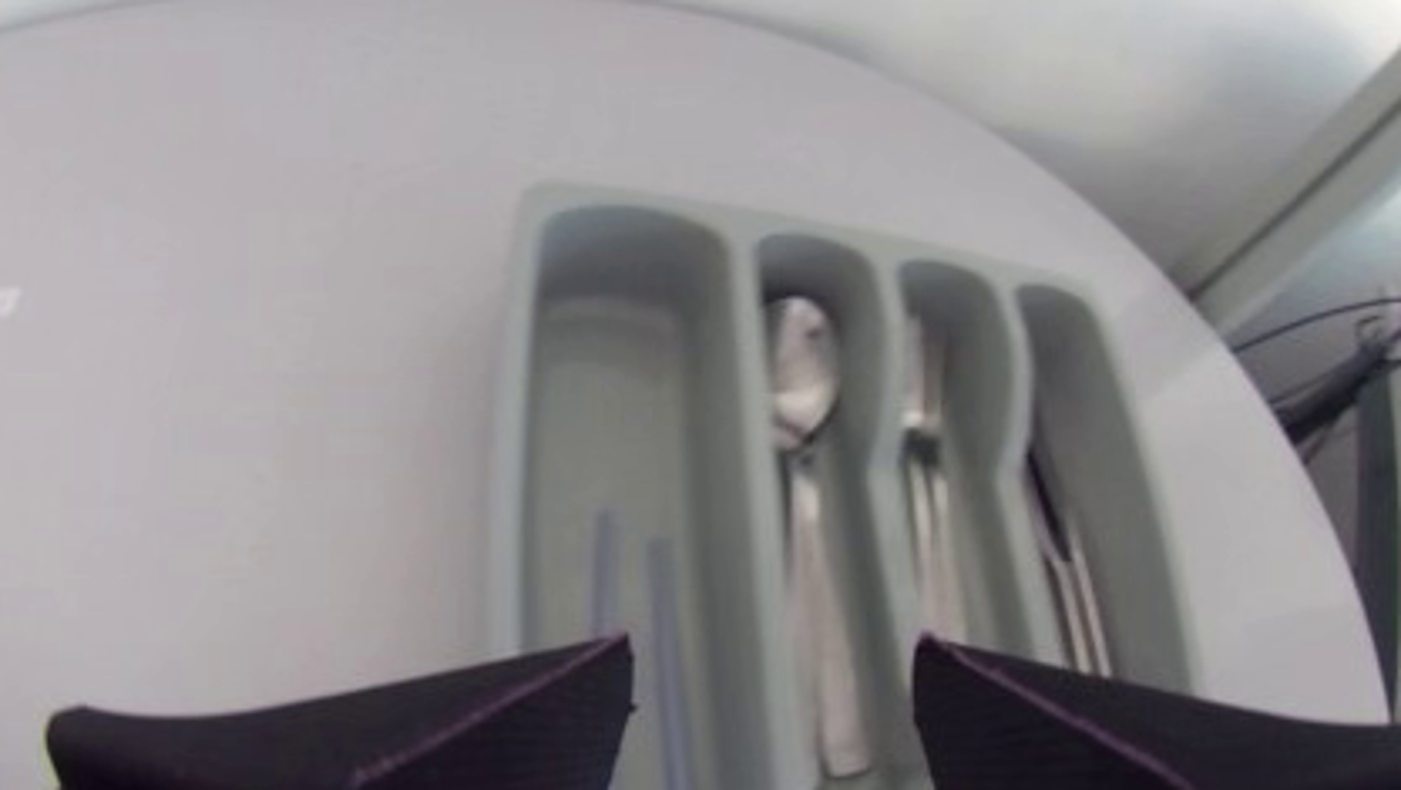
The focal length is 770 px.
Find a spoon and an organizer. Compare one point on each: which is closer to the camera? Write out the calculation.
Spoon: at (801, 331), depth ≈ 31.8 cm
Organizer: at (636, 495), depth ≈ 28.9 cm
Compare the depths: 28.9 < 31.8
Closer to the camera: organizer
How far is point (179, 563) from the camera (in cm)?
21.0
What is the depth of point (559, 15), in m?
0.420
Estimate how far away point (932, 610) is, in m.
0.305
